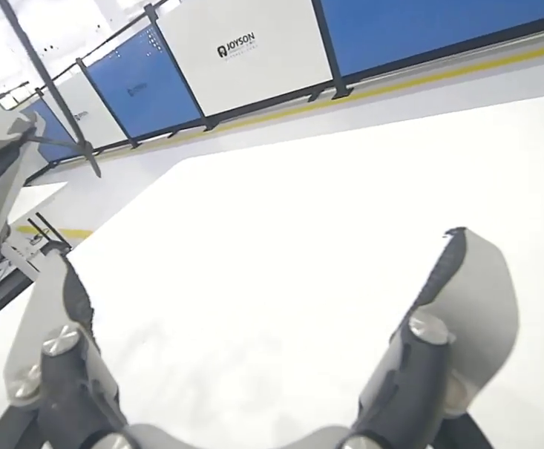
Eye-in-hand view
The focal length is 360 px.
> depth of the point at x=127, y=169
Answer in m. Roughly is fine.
It's 3.14 m away.
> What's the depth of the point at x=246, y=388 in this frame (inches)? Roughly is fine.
Somewhere near 9 in.
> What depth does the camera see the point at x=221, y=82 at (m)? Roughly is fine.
Roughly 2.83 m.
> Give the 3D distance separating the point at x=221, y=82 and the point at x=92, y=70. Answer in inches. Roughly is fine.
That's roughly 61 in.
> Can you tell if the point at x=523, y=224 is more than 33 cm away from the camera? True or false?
false
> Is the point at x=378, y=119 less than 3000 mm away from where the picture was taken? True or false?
true
